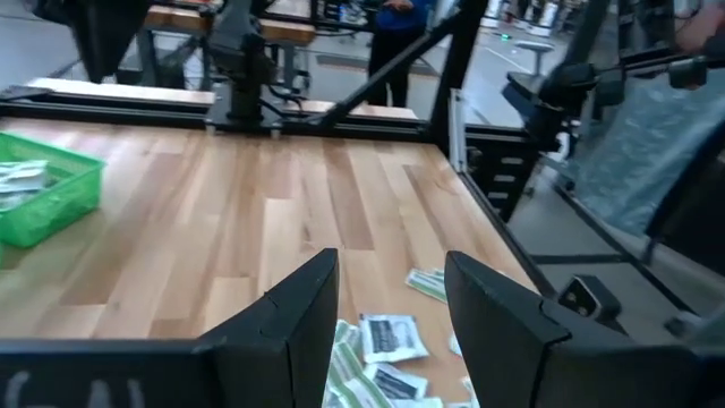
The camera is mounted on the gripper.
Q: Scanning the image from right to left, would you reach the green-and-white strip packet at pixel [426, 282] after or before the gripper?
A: Before
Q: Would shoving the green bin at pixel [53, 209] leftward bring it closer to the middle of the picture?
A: No
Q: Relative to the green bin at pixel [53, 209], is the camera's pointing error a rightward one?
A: Yes
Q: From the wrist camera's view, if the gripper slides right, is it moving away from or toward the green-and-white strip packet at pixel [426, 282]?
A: Toward
